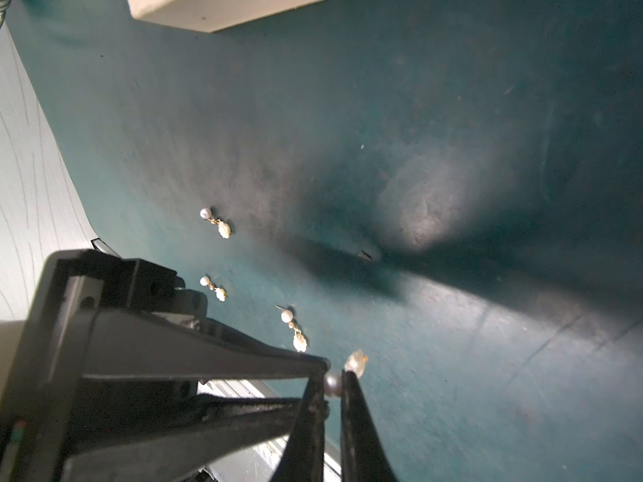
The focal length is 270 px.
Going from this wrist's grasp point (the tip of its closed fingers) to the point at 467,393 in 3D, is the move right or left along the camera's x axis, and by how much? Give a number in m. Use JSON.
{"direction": "right", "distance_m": 0.064}

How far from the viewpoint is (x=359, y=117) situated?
10.9 cm

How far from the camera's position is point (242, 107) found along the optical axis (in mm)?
149

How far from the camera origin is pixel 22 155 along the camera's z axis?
0.460 meters

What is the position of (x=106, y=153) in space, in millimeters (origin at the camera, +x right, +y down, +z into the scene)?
(-256, -97, 323)

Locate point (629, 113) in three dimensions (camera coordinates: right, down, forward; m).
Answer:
(0.076, -0.029, 0.065)

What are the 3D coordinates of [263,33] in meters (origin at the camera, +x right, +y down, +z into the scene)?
(-0.027, -0.089, 0.123)

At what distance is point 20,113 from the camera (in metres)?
0.444

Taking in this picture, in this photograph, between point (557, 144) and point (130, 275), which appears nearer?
point (557, 144)

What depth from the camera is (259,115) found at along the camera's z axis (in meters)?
0.143

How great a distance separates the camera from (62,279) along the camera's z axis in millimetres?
95

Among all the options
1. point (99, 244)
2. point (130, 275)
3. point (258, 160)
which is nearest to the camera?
point (130, 275)

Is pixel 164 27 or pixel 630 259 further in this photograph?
pixel 164 27

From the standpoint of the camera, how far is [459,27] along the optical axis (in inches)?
3.13

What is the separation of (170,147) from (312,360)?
7.68 inches

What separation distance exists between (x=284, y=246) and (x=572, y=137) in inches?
5.32

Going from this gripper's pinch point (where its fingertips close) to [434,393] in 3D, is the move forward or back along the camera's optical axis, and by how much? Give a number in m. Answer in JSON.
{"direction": "forward", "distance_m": 0.039}

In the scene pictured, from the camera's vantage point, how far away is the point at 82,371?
3.29 inches

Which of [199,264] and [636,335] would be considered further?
[199,264]

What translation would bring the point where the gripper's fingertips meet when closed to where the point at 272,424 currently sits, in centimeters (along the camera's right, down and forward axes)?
(-1.9, 1.2, 0.2)

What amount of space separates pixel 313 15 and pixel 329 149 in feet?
0.157

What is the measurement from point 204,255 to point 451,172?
0.717 ft

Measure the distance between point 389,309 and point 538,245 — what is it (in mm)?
67

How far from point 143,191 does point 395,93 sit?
0.940 ft

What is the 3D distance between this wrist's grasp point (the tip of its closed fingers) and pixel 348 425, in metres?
0.022

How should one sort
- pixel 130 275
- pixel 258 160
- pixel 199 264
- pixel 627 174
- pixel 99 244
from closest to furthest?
pixel 627 174 < pixel 130 275 < pixel 258 160 < pixel 199 264 < pixel 99 244

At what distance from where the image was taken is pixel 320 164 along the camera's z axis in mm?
130
